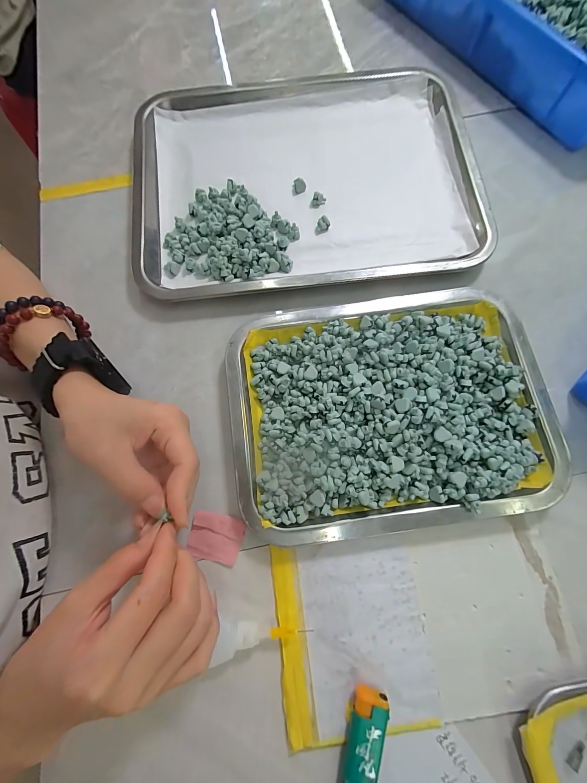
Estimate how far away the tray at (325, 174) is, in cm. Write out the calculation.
Edges: (133, 200), (477, 165)
Real span ≈ 37.3 cm
Span in the image = √((477 − 133)² + (200 − 165)²) = 346 px
Focal length ≈ 300 px
Depth = focal length × real span ÷ span in the image = 300 × 37.3 ÷ 346 = 32.3 cm
